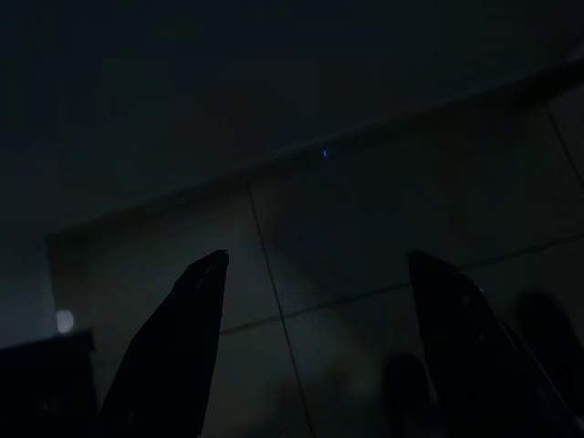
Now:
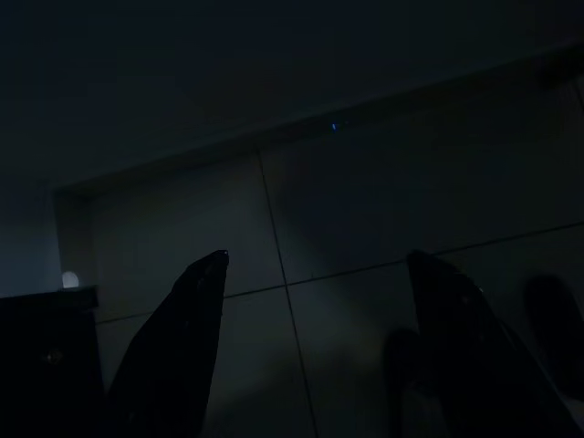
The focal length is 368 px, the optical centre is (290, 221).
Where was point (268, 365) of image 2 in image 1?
[269, 400]
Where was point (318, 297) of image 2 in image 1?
[314, 328]
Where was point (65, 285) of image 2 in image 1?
[60, 329]
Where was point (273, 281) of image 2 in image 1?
[269, 314]
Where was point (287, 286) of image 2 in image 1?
[284, 318]
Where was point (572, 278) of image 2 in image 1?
[563, 294]
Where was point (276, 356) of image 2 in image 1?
[276, 390]
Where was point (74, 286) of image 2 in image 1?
[69, 328]
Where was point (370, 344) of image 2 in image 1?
[370, 372]
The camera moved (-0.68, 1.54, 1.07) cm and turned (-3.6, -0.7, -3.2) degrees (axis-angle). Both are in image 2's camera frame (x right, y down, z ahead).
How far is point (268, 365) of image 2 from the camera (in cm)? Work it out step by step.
Same point in image 1: (269, 400)
Lens distortion: small
With the camera's turn undone = (269, 400) rotated by (3.6, 0.7, 3.2) degrees = (265, 371)
Disparity in y = 371 - 365 = 6 px, too small to triangulate
Depth: about 65.2 cm
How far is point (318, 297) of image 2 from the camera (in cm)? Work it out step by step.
Same point in image 1: (314, 328)
Lens distortion: small
With the camera's turn undone = (314, 328) rotated by (3.6, 0.7, 3.2) degrees = (313, 305)
Disparity in y = 305 - 297 = 8 px, too small to triangulate
Depth: about 64.9 cm
